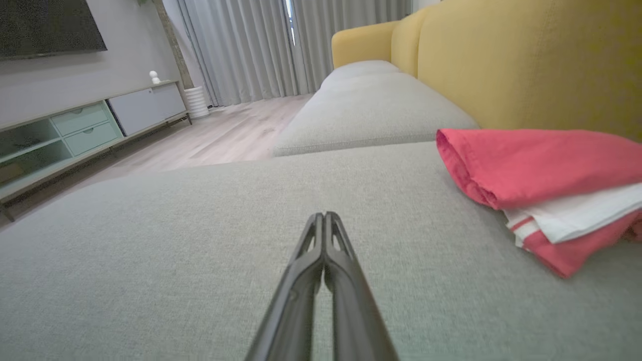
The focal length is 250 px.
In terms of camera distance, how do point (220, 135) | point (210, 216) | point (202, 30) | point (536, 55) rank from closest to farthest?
1. point (210, 216)
2. point (536, 55)
3. point (220, 135)
4. point (202, 30)

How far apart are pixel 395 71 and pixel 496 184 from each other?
1594mm

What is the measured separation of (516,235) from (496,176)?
2.23 inches

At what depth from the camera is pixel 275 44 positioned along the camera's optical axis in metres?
3.343

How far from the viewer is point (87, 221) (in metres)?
0.355

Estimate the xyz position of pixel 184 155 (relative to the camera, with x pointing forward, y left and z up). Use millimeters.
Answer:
(1919, 1071, 354)

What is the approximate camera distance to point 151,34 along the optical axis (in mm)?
2779

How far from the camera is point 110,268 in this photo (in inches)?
10.08

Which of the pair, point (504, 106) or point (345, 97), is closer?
point (504, 106)

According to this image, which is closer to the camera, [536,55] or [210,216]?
[210,216]

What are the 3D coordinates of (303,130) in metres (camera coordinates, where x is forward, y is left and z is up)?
(0.683, 0.049, 0.195)

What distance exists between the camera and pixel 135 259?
26.0 cm

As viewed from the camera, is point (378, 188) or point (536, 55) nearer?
point (378, 188)

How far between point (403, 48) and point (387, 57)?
2.710ft

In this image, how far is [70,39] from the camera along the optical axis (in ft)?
6.133

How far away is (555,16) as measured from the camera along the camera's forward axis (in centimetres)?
40.7

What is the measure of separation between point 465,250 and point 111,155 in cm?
301.5

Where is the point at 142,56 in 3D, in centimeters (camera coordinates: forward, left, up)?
(264.9, 198.0, 159.3)

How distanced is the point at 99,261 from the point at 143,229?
0.055m

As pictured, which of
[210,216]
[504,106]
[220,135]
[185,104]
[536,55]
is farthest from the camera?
[185,104]

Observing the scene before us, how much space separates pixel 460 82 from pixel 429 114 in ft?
0.897

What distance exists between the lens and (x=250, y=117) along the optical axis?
2712 millimetres

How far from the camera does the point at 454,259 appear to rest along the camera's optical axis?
0.655ft
